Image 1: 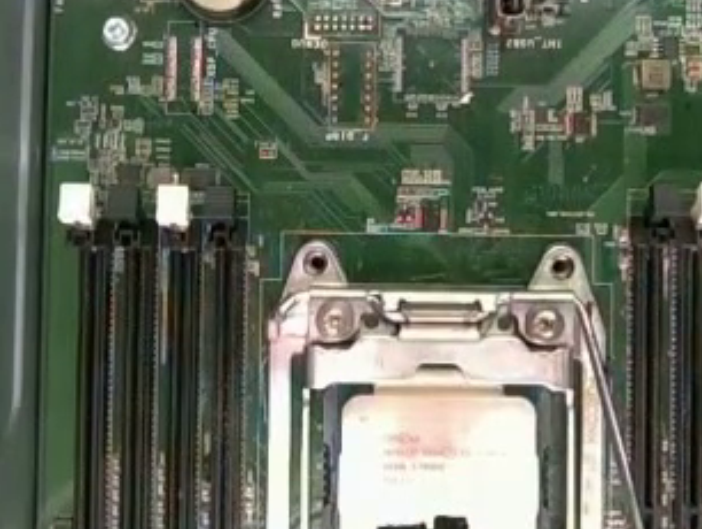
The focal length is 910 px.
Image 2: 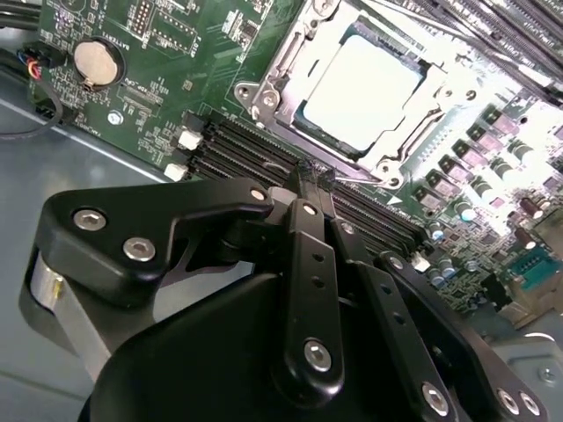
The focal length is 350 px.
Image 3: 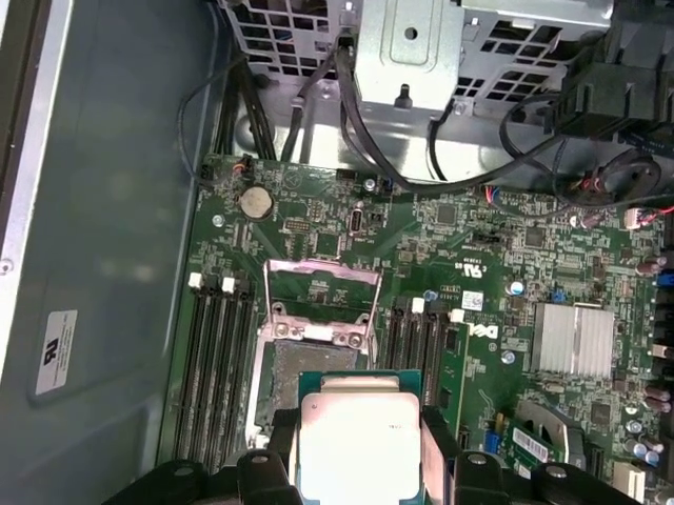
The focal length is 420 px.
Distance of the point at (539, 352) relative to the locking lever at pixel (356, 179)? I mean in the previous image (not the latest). 13.4 centimeters
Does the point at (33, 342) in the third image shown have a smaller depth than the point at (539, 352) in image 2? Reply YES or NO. YES
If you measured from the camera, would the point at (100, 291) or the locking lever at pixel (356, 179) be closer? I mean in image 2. the point at (100, 291)
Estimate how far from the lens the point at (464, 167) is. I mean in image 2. 18.4 centimeters
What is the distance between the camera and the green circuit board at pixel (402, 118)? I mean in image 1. 20.7 centimeters
